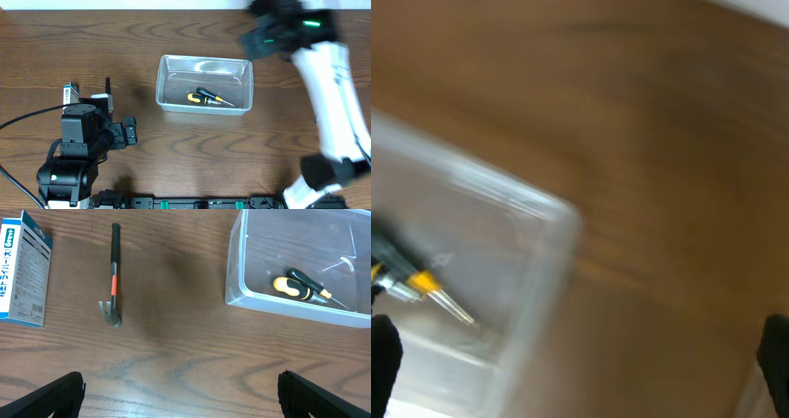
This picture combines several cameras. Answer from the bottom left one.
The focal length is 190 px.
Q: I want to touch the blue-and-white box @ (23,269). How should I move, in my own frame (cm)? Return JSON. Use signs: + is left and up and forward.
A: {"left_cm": 21.6, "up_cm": 1.6, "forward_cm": 17.6}
